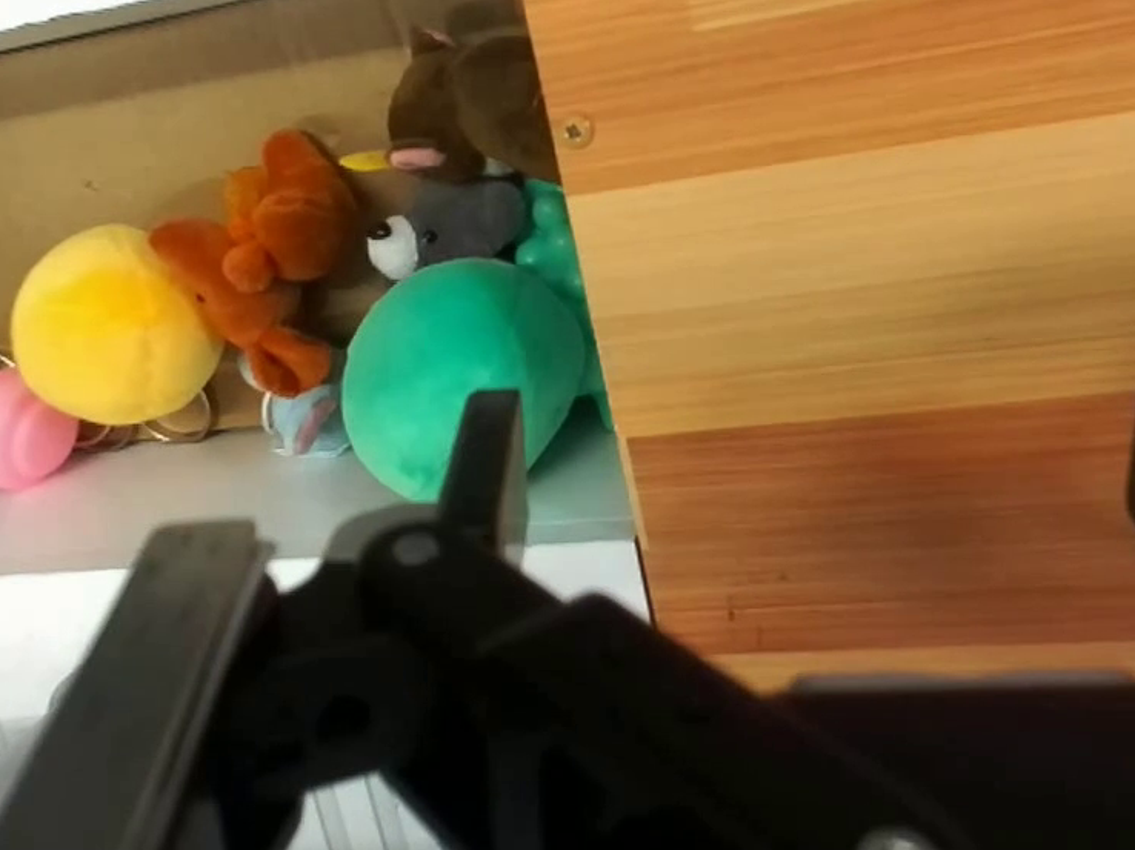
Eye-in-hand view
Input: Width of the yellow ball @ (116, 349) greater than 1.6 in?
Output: yes
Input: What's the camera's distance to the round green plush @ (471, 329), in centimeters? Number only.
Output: 30.8
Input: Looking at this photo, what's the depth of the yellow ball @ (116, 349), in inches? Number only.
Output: 14.0
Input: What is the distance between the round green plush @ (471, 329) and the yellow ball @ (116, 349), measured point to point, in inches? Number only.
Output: 5.1
